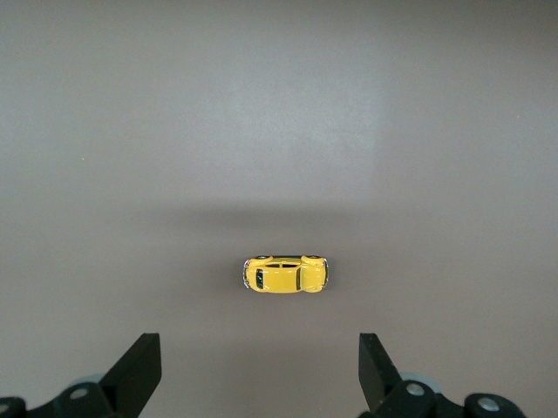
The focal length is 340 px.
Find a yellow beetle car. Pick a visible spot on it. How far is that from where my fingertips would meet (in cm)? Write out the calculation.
Where the fingertips would meet: at (260, 340), depth ≈ 16.4 cm
Yellow beetle car: at (286, 274), depth ≈ 43.0 cm
Ahead = object depth - fingertip depth = 43.0 - 16.4 = 26.6 cm
Right of the fingertips ≈ 1.6 cm
Down from the fingertips ≈ 1.6 cm
Distance = √(ahead² + right² + down²) = √(26.6² + 1.6² + 1.6²) = 26.7 cm
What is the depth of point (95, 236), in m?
0.457
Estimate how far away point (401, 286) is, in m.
0.468
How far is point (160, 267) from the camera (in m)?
0.463
